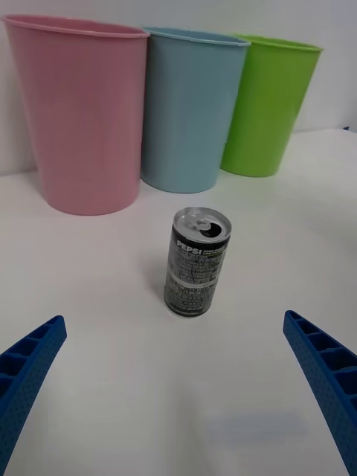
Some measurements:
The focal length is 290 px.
Let me know the length of the can. Measure in metres. Digits only. Answer: 0.111
Does a 0.07 m opening suffice to grasp the can across its width? Answer: Yes
